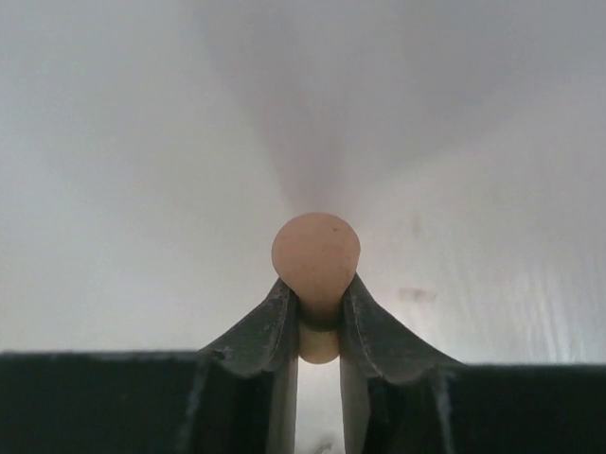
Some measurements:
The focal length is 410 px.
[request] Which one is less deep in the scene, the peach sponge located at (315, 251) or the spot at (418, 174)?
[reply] The peach sponge located at (315, 251) is closer.
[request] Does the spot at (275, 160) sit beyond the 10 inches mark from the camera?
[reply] No
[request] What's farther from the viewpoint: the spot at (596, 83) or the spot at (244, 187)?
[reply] It's the spot at (244, 187).
